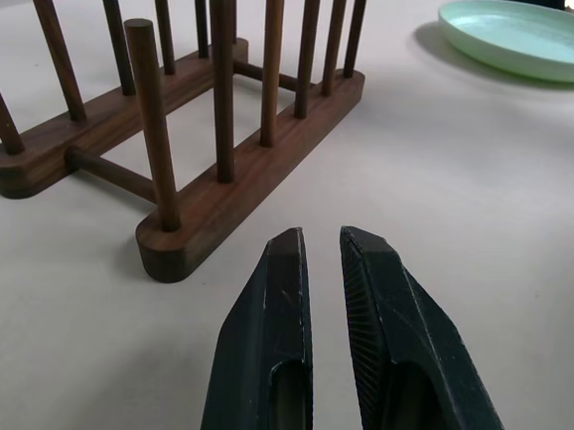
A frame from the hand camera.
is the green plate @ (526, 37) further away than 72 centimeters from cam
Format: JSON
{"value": false}
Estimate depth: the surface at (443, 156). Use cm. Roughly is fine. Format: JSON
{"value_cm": 25}
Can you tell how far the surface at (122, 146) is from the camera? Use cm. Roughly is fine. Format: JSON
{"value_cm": 23}
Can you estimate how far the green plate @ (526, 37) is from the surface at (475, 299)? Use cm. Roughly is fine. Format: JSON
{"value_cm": 39}
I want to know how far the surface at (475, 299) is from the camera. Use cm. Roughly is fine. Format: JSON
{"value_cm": 17}
